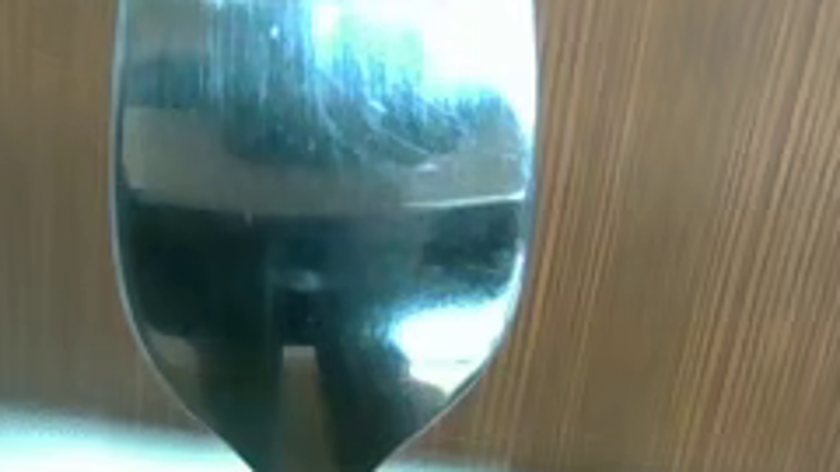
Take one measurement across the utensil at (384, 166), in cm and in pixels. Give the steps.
Actual size ~ 2.9 cm
Edges: (113, 166), (533, 166)
Apparent size = 533 - 113 = 420 px
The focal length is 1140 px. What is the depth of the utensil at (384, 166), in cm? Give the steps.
Distance from the camera = focal length * actual size / apparent size = 1140 * 2.9 / 420 = 7.9 cm
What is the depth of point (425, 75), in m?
0.078
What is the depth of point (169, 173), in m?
0.078
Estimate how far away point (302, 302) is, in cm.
8.0
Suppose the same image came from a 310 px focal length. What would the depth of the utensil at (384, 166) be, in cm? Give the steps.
Distance from the camera = focal length * actual size / apparent size = 310 * 2.9 / 420 = 2.1 cm
